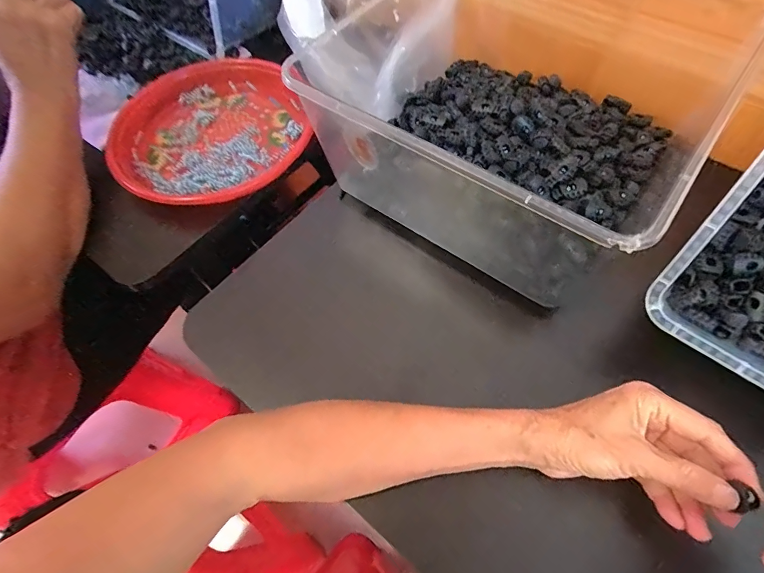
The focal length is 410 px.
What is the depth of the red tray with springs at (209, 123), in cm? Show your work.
Edges: (108, 132), (313, 132)
True size ≈ 24.7 cm
Apparent size = 313 - 108 = 205 px
Distance from the camera = focal length * true size / apparent size = 410 * 24.7 / 205 = 49.4 cm
